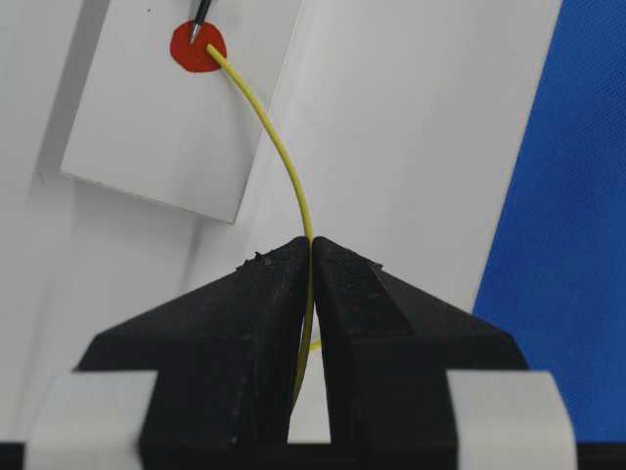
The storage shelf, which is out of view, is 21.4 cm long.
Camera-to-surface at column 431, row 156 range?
Around 22.1 cm
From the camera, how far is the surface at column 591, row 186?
Around 22.9 cm
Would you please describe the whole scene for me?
A gripper with dark fingers holds a thin, curved yellow strand. The strand's upper end is by a red round spot on a white surface, where the tip of a slender dark object also reaches in from the top. More white surfaces lie around it, and a blue area fills the right side.
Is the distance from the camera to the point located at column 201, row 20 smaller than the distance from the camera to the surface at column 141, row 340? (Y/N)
N
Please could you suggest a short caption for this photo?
Gripper guiding a yellow strand to a red spot
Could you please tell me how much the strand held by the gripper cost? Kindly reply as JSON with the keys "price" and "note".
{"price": null, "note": "The photo can't show what the strand cost."}
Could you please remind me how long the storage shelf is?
The storage shelf is 21.4 cm long.
